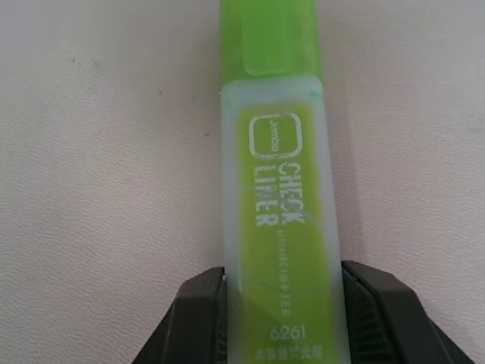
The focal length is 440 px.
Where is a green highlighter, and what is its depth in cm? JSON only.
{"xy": [289, 354], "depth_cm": 8.4}
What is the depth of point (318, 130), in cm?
9.6
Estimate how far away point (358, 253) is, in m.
0.11
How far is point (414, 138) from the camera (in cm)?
11.7
